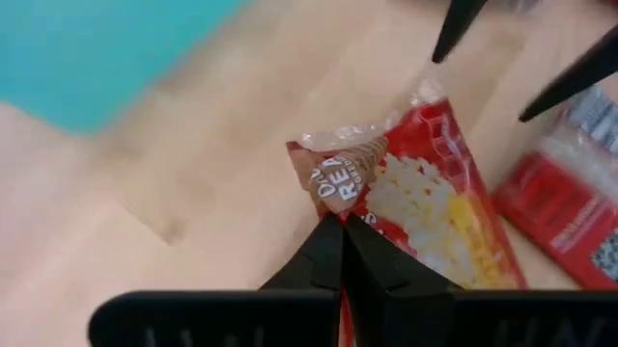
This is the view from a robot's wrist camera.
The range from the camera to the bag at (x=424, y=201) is 12.3 cm.
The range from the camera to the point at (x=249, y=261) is 16.0 cm.
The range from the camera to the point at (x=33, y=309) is 14.7 cm.
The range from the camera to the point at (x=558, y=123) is 18.8 cm.
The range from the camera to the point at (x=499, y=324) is 3.5 cm.
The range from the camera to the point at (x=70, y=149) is 17.7 cm.
